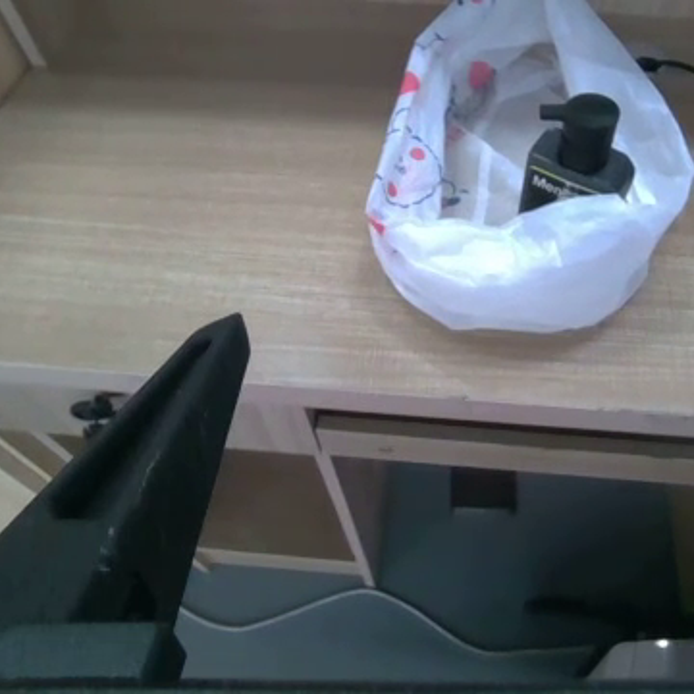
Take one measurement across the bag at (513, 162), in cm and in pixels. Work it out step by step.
Real size: about 20.8 cm
Edges: (390, 125), (678, 213)
Apparent size = sqrt((678 - 390)^2 + (213 - 125)^2) = 301 px
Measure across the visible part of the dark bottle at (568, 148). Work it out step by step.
Real size: about 5.4 cm
Edges: (561, 105), (577, 195)
Apparent size = sqrt((577 - 561)^2 + (195 - 105)^2) = 91 px
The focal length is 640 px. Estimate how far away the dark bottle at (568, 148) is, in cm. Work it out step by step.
Depth = focal length * real size / apparent size = 640 * 5.4 / 91 = 38.0 cm
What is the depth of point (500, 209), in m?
0.498
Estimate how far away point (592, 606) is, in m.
0.998
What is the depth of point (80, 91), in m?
0.573
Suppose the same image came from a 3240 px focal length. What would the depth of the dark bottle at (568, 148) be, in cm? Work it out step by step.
Depth = focal length * real size / apparent size = 3240 * 5.4 / 91 = 192.3 cm
